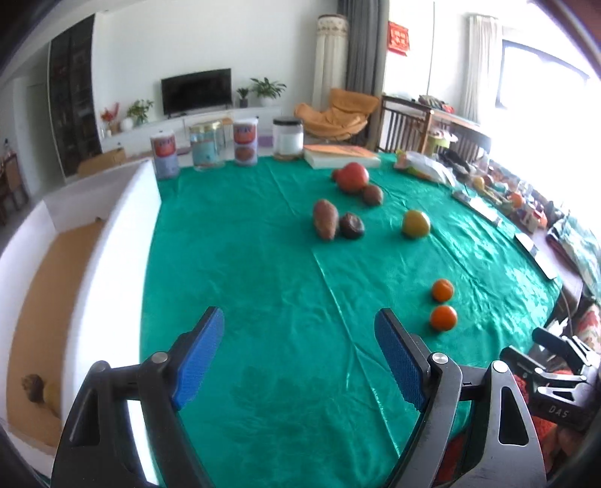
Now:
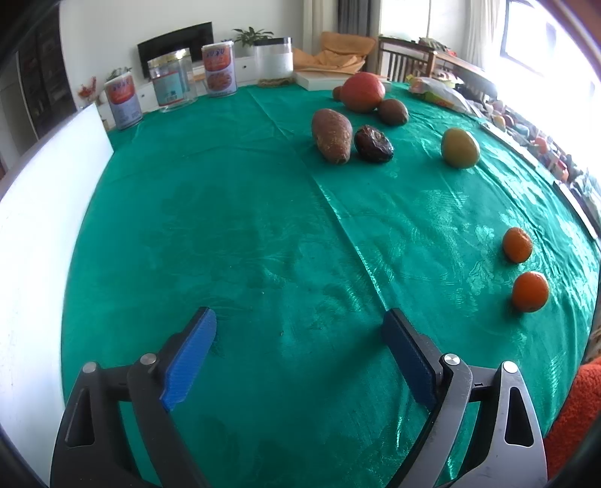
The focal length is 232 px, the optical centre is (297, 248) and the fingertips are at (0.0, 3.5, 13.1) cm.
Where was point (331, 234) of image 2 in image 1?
[318, 282]
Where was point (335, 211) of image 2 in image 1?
[322, 270]
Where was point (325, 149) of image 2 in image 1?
[319, 231]
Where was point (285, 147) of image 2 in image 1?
[295, 224]
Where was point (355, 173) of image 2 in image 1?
[338, 246]
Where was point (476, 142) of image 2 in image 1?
[428, 219]
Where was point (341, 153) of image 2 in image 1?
[329, 236]
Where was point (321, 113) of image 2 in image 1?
[320, 204]
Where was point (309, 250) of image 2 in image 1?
[306, 290]
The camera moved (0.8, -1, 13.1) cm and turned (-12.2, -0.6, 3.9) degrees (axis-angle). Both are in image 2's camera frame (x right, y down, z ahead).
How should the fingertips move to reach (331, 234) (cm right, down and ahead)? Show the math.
Same point in image 1: (318, 282)
Lens distortion: too large to triangulate
Estimated depth ≈ 15.2 cm
Right of the camera = (x - centre x) × depth / focal length = (331 - 297) × 15.2 / 232 = 2.2 cm
Down from the camera = (y - centre y) × depth / focal length = (234 - 248) × 15.2 / 232 = -0.9 cm
From the fingertips = (right, down, depth) - fingertips = (2.2, -0.9, 15.2) - (0.0, 3.5, 13.1) = (2.2, -4.4, 2.1) cm
Is that point where the fingertips would close? no
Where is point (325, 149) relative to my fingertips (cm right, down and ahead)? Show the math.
Same point in image 1: (319, 231)
Lens distortion: too large to triangulate
Estimated depth ≈ 18.8 cm
Right of the camera ≈ 2.4 cm
Down from the camera ≈ -8.6 cm
From the fingertips = (right, down, depth) - fingertips = (2.4, -8.6, 18.8) - (0.0, 3.5, 13.1) = (2.4, -12.1, 5.7) cm
Is that point where the fingertips would close? no
